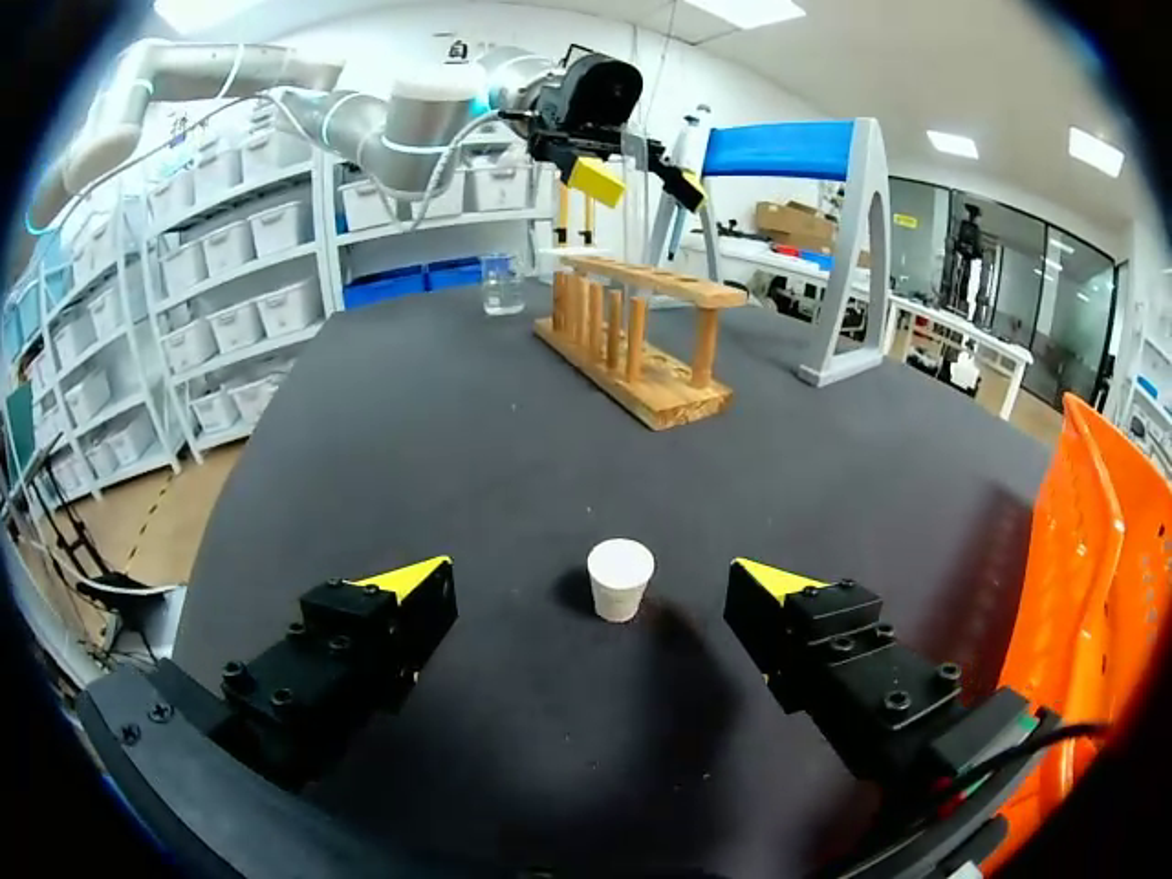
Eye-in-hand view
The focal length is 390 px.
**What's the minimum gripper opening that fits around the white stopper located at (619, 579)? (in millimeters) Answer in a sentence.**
The physical width of the white stopper located at (619, 579) comes out to 18 millimeters.

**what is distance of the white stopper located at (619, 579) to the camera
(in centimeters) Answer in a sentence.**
The distance from the camera to the white stopper located at (619, 579) is 11.4 centimeters.

